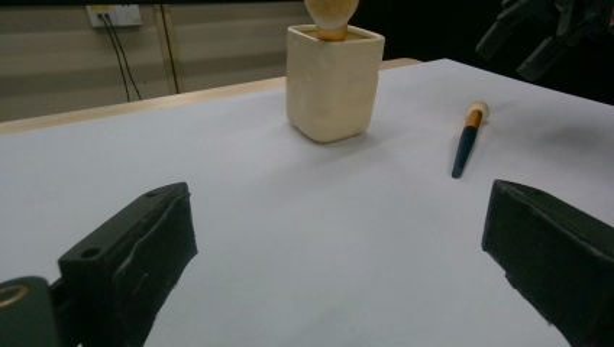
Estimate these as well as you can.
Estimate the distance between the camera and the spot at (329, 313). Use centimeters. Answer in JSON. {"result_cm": 18.4}
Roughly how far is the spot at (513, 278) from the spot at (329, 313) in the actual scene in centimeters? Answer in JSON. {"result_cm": 12.3}
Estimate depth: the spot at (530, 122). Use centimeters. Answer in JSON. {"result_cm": 43.0}
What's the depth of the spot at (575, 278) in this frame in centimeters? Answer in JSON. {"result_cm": 6.3}
